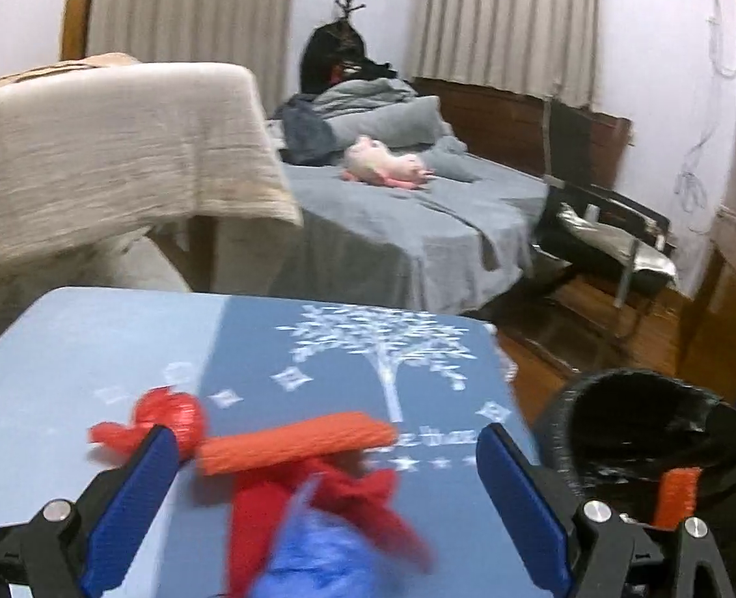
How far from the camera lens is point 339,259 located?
103.1cm

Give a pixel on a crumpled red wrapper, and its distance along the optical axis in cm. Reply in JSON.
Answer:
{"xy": [168, 415], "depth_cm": 24.3}

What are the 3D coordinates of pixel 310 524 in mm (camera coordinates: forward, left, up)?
(194, 30, -123)

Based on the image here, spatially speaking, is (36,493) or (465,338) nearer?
(36,493)

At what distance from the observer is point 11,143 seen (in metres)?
0.36

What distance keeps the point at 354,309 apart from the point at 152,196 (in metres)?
0.39

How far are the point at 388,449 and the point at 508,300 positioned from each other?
4.455 feet

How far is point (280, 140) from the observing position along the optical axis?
1.64 meters

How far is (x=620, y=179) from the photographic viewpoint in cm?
220.0

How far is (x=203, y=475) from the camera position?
244mm

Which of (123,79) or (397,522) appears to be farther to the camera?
(123,79)

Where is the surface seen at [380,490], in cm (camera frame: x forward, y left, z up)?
(22.0, -0.9, -11.3)

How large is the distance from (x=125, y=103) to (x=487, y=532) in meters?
0.68

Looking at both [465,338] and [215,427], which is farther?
[465,338]

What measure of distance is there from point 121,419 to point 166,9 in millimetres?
2674

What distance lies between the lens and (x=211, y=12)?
201.7 centimetres

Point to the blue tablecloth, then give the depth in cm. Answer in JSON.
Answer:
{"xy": [77, 390], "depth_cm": 28.5}

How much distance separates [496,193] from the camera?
5.161 feet

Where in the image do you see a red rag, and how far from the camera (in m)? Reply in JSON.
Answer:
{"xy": [260, 522], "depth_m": 0.209}

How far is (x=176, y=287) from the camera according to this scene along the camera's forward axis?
4.811 ft

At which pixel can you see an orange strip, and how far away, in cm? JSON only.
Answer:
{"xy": [292, 449], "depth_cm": 23.1}
